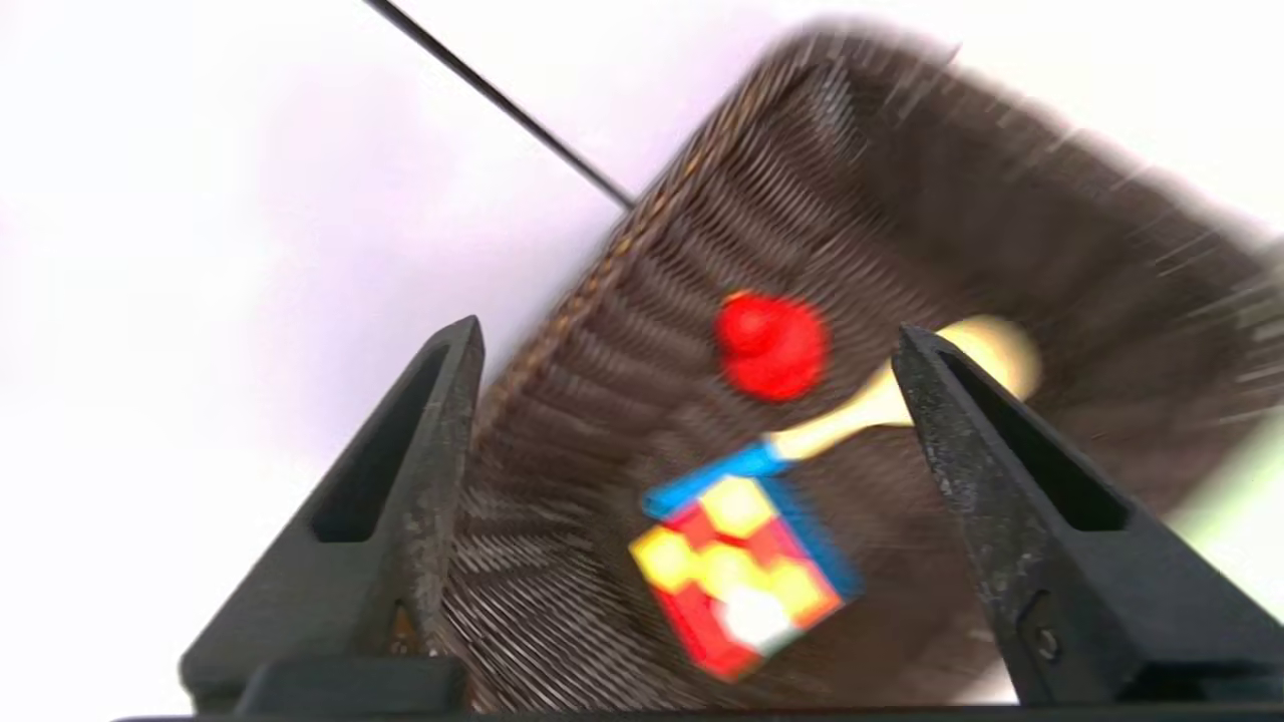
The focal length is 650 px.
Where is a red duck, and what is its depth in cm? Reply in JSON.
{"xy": [770, 346], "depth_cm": 29.7}
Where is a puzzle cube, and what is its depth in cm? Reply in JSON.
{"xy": [741, 572], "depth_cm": 24.8}
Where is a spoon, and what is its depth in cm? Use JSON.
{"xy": [853, 417], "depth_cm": 30.1}
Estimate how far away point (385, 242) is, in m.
0.223
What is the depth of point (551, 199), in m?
0.250
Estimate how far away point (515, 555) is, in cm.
32.8
